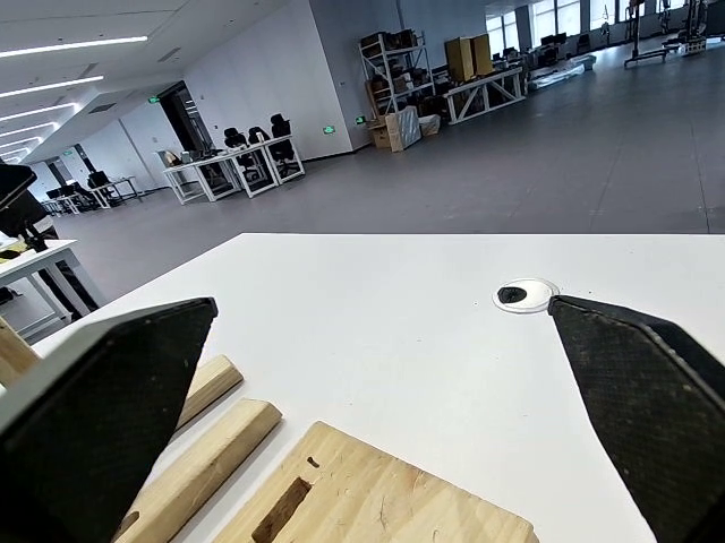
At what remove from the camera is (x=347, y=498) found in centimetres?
17.9

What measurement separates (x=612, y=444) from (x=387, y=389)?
20.9 cm

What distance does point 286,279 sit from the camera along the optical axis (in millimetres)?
519

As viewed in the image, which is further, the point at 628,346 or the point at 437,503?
the point at 437,503

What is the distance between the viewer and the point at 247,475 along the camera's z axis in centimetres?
23.9

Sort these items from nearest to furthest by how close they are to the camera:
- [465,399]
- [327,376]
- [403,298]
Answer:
[465,399]
[327,376]
[403,298]

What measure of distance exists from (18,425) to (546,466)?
0.216 metres

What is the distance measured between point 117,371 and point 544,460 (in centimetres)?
20.7

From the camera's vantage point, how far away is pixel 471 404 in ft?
0.779

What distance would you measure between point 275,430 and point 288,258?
377 millimetres

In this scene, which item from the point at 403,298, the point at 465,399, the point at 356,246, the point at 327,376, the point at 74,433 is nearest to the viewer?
the point at 74,433

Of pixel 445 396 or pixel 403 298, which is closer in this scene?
pixel 445 396

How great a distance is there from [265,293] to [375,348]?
0.244 meters

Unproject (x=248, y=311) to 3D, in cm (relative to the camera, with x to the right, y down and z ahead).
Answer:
(-17.2, 3.3, 46.2)

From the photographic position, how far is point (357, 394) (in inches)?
10.86

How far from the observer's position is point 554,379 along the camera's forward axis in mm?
235

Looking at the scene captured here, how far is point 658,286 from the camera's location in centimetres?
28.2

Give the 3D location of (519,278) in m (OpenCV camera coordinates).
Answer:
(0.145, -0.009, 0.351)

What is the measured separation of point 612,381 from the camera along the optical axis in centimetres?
7.1

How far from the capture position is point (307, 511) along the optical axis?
0.585ft

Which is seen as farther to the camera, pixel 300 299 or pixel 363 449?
pixel 300 299

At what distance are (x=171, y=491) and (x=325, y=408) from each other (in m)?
0.110

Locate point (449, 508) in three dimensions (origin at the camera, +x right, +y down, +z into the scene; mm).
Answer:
(34, 103, 161)
